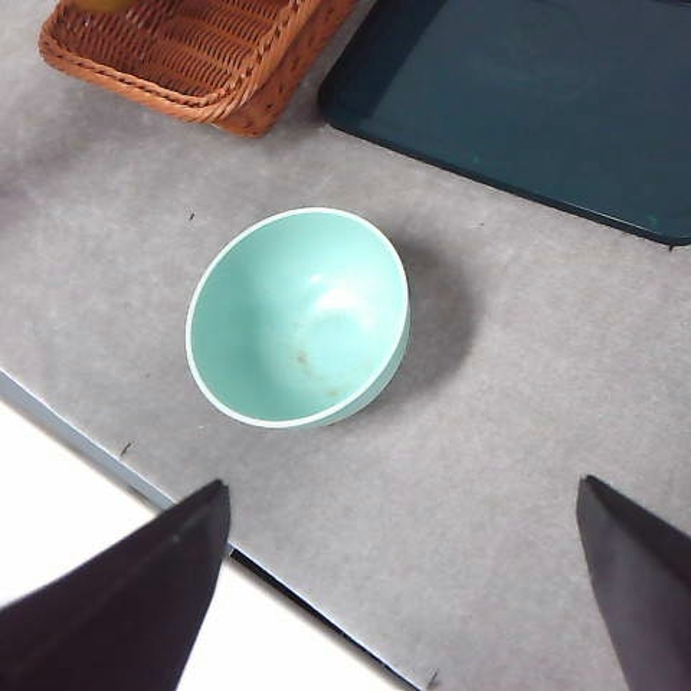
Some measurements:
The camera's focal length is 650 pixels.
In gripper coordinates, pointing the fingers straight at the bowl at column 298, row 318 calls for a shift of 6.2 cm to the left and 5.3 cm down.
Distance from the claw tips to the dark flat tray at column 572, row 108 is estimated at 32.8 cm.
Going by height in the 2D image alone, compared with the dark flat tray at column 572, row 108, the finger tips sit lower.
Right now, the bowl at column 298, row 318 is 27.0 cm from the gripper tips.
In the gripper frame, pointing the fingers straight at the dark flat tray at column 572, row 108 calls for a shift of 10.0 cm to the right and 6.2 cm up.
